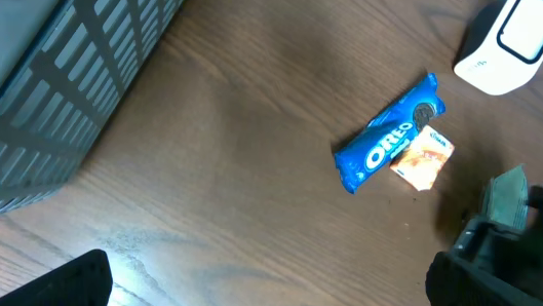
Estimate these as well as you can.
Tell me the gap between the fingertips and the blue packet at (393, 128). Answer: The blue packet at (393, 128) is 0.361m away.
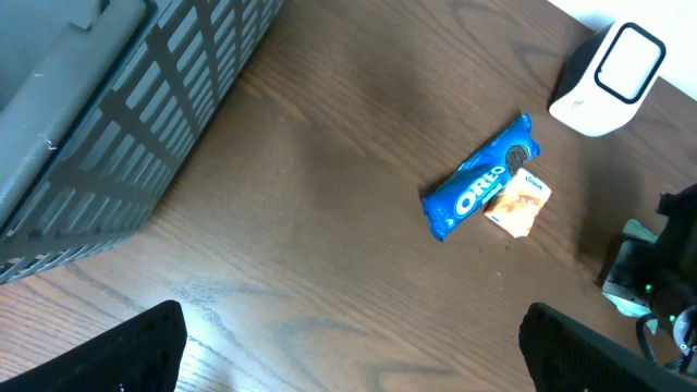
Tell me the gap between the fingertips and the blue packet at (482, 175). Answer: The blue packet at (482, 175) is 0.356m away.
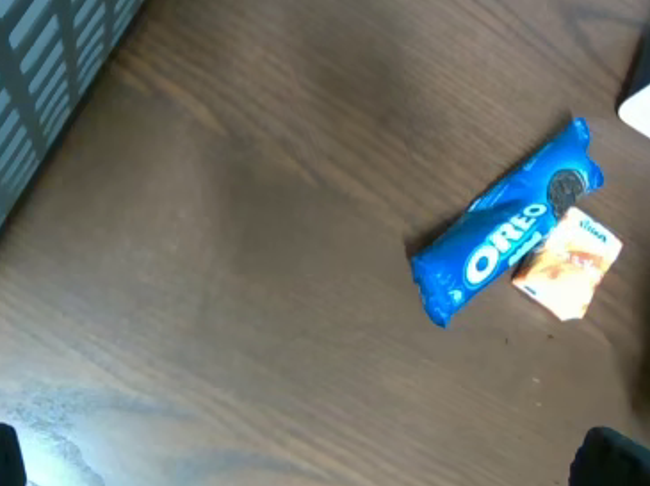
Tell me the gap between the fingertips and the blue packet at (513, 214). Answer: The blue packet at (513, 214) is 0.361m away.
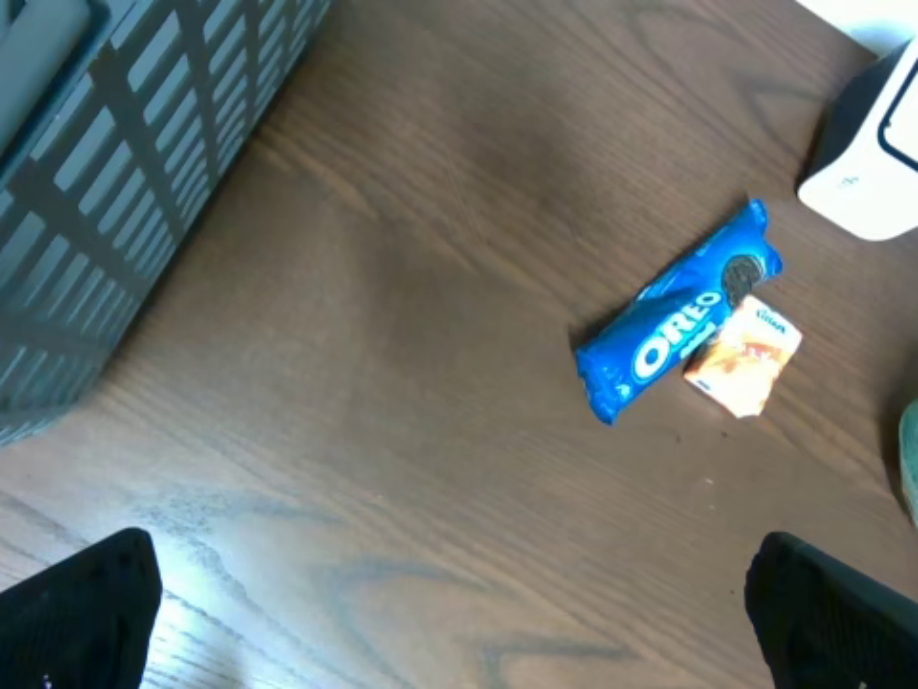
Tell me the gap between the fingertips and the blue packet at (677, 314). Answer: The blue packet at (677, 314) is 0.353m away.
